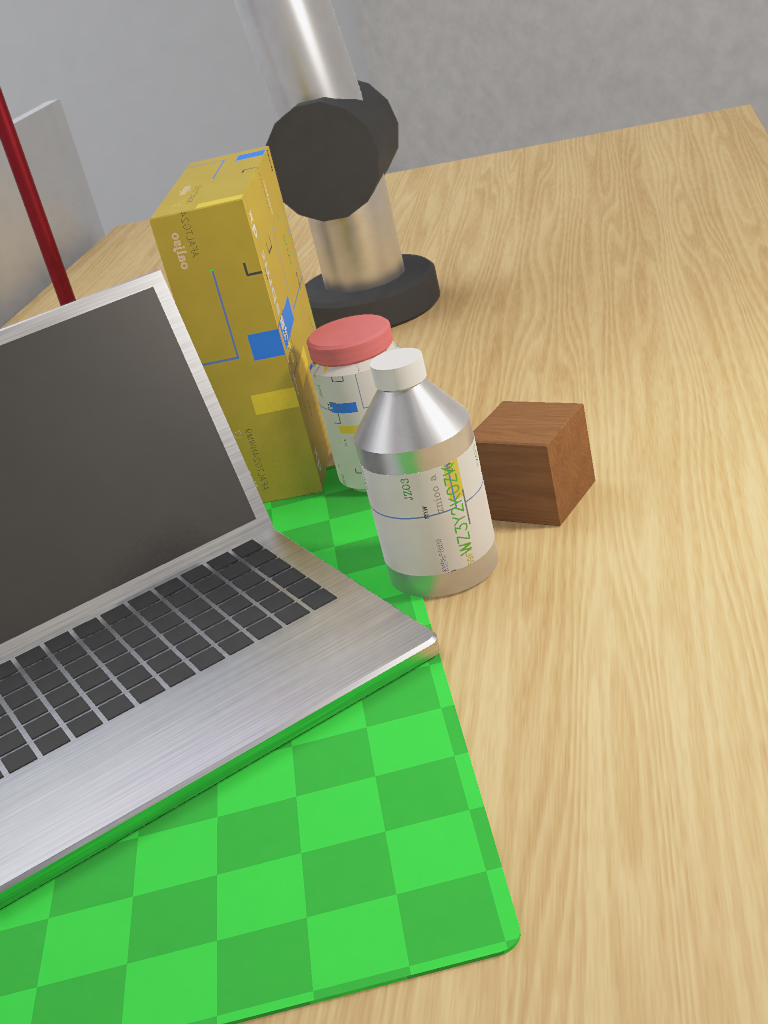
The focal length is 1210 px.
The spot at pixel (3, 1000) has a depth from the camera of 51.4 cm.
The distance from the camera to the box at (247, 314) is 80.9 cm.
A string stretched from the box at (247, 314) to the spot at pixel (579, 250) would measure 53.0 cm.
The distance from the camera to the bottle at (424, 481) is 68.0 cm.
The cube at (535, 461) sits 74.3 cm from the camera.
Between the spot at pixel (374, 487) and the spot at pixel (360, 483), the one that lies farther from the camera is the spot at pixel (360, 483).
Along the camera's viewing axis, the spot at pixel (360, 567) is 76.6 cm out.
